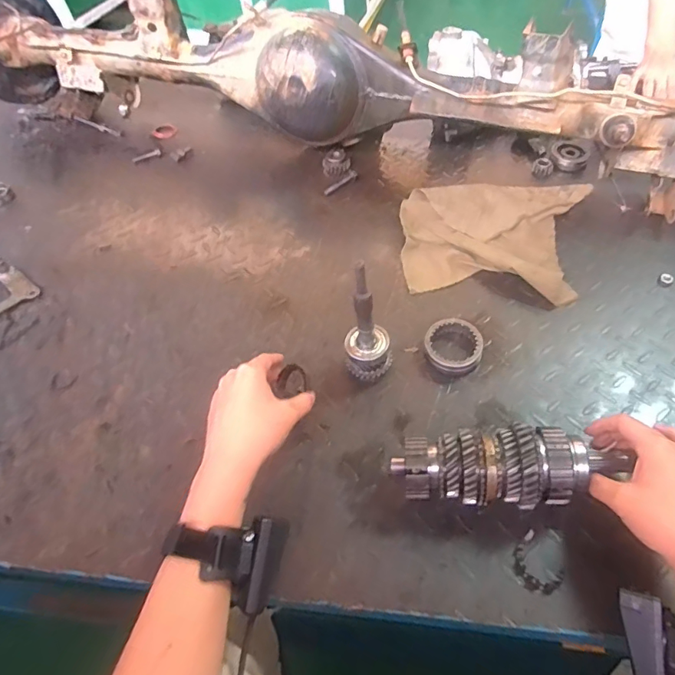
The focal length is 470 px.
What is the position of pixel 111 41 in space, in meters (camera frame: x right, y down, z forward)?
(-0.404, -0.540, 0.850)

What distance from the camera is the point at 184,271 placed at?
0.72 metres

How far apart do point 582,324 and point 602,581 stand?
0.967 ft

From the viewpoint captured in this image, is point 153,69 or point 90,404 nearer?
point 90,404

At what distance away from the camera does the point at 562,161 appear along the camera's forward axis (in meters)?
0.77

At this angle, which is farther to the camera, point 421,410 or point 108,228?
point 108,228

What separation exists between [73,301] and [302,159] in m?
0.44

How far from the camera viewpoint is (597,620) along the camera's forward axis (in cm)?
41.2

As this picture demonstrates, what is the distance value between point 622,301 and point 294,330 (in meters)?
0.45

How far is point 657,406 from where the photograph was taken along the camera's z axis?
1.646 ft

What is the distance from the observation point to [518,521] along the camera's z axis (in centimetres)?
45.7

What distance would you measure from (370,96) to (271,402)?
537 millimetres

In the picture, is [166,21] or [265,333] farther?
[166,21]

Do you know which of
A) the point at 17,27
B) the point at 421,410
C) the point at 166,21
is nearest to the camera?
the point at 421,410

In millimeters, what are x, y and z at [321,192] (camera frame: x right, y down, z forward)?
(-25, -258, 808)

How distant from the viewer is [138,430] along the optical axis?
0.57m

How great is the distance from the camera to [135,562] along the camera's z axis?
0.49m

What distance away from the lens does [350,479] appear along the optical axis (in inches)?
19.93

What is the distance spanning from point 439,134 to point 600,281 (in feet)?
1.46

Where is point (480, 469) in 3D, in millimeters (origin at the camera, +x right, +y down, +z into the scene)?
(131, 117, 425)

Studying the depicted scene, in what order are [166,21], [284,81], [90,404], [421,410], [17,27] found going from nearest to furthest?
1. [421,410]
2. [90,404]
3. [284,81]
4. [166,21]
5. [17,27]

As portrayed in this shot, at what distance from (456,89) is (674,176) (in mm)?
366

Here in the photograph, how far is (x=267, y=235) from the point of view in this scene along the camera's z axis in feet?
2.46
